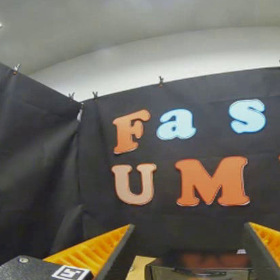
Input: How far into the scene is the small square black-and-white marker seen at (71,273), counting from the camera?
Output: 0.075 m
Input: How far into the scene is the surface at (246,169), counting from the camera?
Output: 0.979 m
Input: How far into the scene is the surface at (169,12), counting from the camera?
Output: 2.219 m
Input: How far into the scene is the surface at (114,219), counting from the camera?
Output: 1.281 m
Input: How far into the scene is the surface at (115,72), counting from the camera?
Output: 2.634 m
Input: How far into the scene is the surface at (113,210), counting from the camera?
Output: 1.299 m
